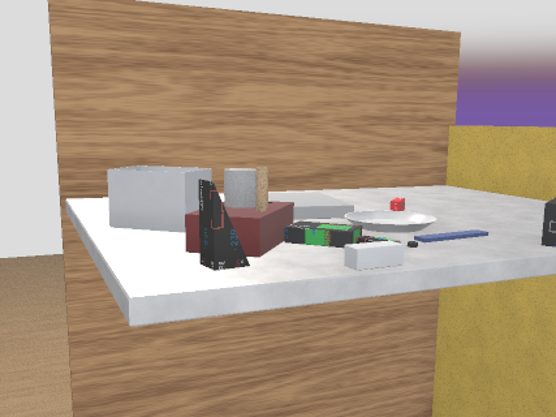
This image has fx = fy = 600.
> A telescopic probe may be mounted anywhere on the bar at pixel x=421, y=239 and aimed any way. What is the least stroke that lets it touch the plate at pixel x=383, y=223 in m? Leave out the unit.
0.034
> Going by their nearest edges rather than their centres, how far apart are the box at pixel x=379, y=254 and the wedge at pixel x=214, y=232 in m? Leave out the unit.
0.114
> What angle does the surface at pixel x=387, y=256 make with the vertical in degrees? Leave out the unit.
0
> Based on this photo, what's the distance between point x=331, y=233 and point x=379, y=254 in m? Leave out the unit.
0.135
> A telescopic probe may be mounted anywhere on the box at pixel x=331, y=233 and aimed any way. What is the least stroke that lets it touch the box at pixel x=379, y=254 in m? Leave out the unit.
0.084
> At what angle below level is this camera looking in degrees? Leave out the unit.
8
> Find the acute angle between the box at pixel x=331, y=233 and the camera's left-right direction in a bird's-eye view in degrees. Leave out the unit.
23
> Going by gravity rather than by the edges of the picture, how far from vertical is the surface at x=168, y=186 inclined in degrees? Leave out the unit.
0
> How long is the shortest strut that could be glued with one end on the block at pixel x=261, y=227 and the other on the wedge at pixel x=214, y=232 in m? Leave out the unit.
0.021
